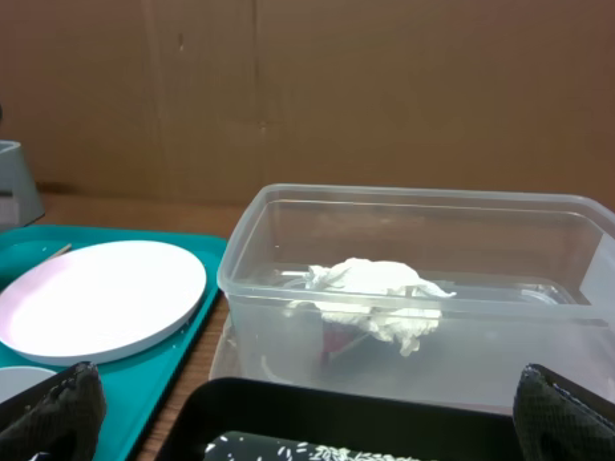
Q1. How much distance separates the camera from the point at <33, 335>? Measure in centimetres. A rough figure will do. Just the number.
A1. 37

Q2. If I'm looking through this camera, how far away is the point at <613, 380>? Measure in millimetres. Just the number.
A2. 277

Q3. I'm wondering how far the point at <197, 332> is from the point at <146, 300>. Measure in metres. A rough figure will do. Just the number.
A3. 0.08

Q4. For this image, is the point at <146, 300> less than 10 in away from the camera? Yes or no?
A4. No.

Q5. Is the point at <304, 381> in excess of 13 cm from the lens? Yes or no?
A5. Yes.

